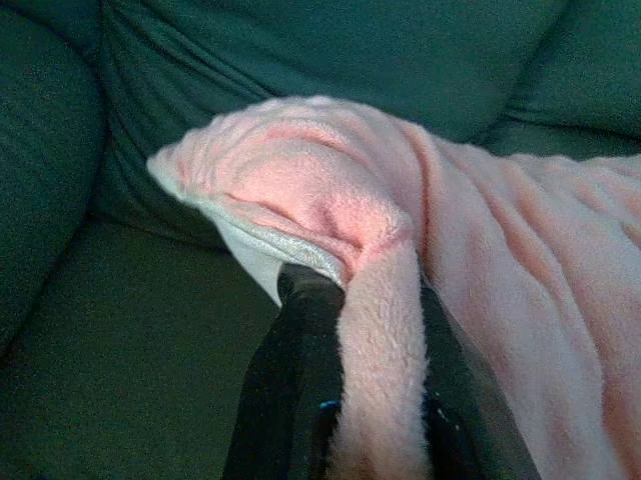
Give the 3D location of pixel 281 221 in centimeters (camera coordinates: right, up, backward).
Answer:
(-1.0, 0.4, -9.3)

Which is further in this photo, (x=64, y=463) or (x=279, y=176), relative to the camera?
(x=64, y=463)

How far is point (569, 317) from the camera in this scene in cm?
9.8

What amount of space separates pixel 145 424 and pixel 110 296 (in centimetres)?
14.0

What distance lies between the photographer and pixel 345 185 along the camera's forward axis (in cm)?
9.1

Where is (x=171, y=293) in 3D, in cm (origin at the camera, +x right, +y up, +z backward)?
(-15.6, -5.5, -41.2)

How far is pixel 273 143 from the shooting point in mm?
118

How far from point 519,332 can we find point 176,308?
1.196ft

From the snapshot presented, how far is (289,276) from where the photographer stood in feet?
0.273

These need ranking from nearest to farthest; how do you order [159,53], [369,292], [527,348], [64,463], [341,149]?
[369,292], [527,348], [341,149], [64,463], [159,53]

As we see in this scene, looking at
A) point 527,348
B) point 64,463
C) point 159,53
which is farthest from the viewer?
point 159,53

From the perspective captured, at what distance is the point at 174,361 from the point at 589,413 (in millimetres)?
329

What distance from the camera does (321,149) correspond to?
0.104m

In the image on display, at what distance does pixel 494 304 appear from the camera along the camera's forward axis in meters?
0.093

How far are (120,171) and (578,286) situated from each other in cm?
44.6

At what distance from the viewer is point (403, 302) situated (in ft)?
0.214

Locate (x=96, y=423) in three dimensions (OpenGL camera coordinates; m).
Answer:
(-0.164, -0.132, -0.290)

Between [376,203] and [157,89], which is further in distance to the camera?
[157,89]

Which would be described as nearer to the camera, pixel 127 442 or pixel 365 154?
pixel 365 154

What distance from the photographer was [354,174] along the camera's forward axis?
0.312 ft

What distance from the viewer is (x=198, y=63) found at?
1.358ft

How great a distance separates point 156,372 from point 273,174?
29.2 cm
